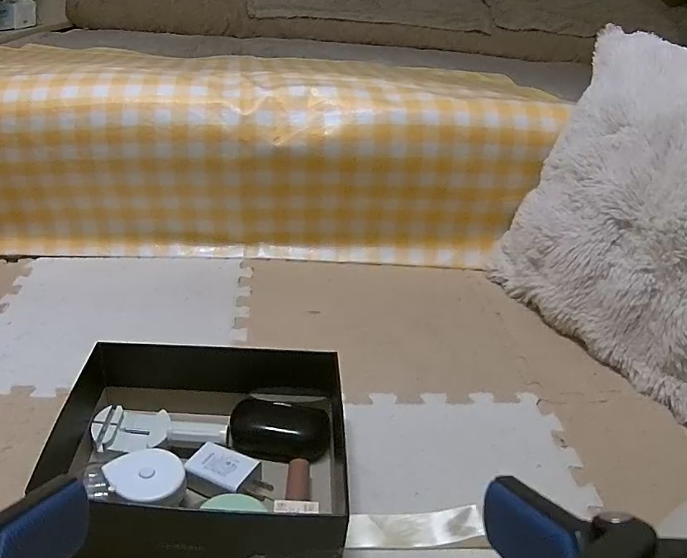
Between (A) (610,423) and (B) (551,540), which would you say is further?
(A) (610,423)

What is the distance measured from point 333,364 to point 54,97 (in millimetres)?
467

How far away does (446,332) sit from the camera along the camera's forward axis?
659 mm

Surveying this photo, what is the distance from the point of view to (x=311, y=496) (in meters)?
0.424

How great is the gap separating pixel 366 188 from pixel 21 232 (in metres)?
0.458

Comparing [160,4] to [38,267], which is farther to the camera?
[160,4]

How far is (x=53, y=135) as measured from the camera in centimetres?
65.6

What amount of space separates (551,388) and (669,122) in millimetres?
303

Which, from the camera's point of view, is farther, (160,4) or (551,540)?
(160,4)

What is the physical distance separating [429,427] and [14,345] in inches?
16.42

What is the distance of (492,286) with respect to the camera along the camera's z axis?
770 millimetres

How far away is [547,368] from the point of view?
0.609 m

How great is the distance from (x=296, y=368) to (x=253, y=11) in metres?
1.422

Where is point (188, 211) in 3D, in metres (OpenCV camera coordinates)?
(-0.191, -0.086, 0.744)

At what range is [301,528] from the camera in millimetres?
328

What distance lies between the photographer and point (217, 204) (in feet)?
2.431

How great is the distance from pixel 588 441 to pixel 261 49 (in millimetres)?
1391

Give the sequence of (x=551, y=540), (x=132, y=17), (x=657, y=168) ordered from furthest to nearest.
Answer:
(x=132, y=17)
(x=657, y=168)
(x=551, y=540)

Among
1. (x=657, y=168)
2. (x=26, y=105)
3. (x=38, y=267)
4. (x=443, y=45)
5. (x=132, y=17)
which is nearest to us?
(x=657, y=168)

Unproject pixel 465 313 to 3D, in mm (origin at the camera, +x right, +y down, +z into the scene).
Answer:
(141, 39, 699)

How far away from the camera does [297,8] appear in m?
1.637

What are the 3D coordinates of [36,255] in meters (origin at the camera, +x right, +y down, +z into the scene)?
(-0.408, -0.037, 0.751)

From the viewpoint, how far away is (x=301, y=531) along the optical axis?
0.328 m
